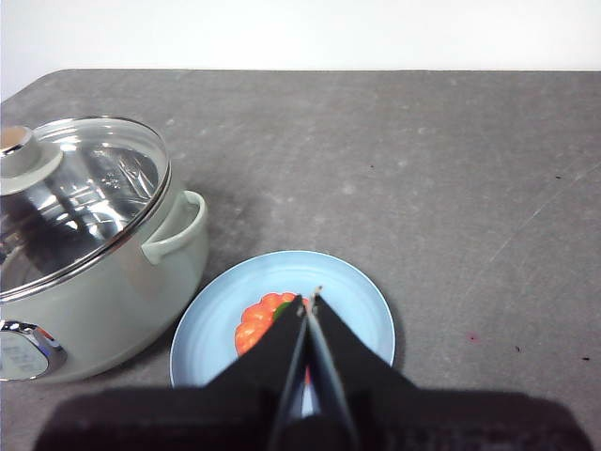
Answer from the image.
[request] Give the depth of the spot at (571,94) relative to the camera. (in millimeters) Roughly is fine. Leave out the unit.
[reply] 632
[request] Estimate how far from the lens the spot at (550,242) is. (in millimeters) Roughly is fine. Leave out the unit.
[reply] 442
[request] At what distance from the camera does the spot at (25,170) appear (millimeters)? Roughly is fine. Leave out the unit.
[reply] 339
